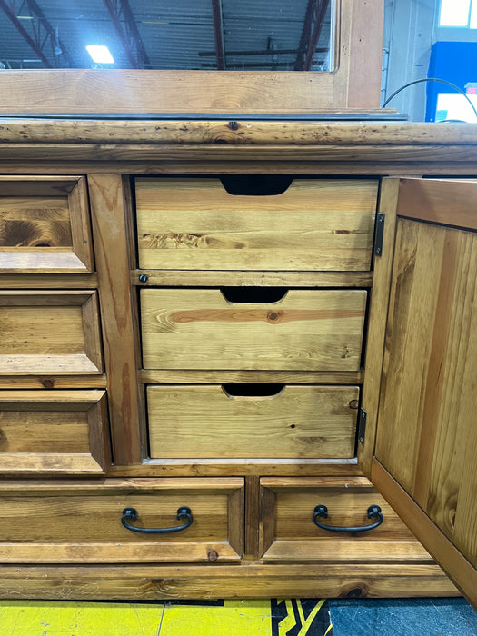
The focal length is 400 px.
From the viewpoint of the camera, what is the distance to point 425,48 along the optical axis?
335 cm

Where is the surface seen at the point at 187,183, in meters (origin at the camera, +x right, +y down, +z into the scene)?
(-0.08, -0.20, 0.61)

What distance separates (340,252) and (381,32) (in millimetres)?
535

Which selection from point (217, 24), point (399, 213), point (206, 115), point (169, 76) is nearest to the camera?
point (399, 213)

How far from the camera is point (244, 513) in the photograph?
29.0 inches

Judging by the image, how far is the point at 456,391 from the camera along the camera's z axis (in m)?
0.44

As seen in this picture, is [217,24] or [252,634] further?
[217,24]

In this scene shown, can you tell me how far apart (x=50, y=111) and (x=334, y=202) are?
0.65m

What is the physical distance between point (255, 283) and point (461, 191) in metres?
0.31

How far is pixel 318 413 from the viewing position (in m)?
0.70

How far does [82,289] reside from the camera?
0.65 meters

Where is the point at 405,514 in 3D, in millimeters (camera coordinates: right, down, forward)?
(229, 270, 554)

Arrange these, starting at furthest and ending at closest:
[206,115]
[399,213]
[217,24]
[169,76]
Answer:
1. [217,24]
2. [169,76]
3. [206,115]
4. [399,213]

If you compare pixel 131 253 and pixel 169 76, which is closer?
pixel 131 253

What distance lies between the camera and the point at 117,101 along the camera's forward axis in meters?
0.84

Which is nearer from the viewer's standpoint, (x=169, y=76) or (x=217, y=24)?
(x=169, y=76)

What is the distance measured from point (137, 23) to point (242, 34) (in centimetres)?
26

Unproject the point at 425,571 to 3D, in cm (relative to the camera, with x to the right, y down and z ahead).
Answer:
(35, 47, 75)

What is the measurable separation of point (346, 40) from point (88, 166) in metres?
0.61

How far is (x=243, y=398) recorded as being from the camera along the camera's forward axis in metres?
0.69

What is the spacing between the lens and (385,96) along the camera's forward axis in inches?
116

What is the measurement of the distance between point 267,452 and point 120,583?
376 mm

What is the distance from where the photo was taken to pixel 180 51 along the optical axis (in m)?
0.92
